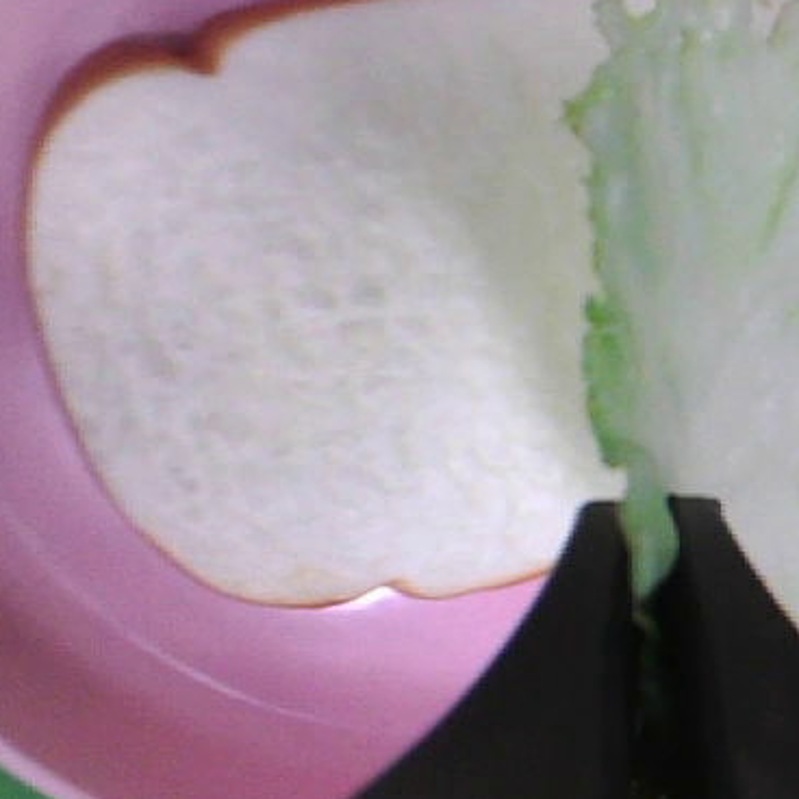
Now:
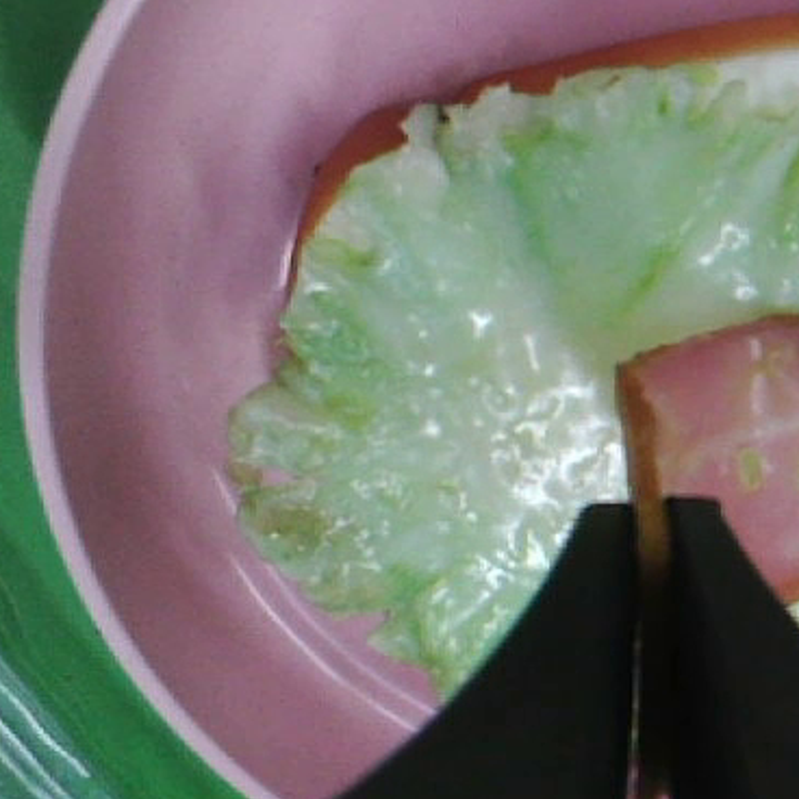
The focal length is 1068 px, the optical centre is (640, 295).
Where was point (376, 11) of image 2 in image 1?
out of view
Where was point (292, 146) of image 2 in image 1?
[21, 78]
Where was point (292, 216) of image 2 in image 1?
[22, 151]
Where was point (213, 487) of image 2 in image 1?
out of view
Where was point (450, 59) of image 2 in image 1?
out of view
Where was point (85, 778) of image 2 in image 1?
out of view
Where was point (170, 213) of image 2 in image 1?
out of view
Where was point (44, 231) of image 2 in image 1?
out of view
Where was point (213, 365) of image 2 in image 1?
out of view
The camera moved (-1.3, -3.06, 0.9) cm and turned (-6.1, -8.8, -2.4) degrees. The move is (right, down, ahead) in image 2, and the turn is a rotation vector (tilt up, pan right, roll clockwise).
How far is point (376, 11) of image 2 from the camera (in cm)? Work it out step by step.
Same point in image 1: out of view, so can't triangulate
Estimated depth ≈ 15.1 cm
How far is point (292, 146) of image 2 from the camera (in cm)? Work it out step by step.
Same point in image 1: (21, 78)
Lens distortion: small
Corrected for the turn = (21, 78) rotated by (6.1, 8.8, 2.4) degrees = (221, -45)
Parallax in y = -45 − 146 = -191 px
Pixels from centre = -45 − 295 = -340 px
Depth = (focal length × move down − pixels from centre × move ahead) ÷ parallax = (1068 × (-3.06) − (-340) × 0.9) ÷ (-191) = (-3268.08 − (-306)) ÷ (-191) = -2962.08 ÷ (-191) = 15.5 cm
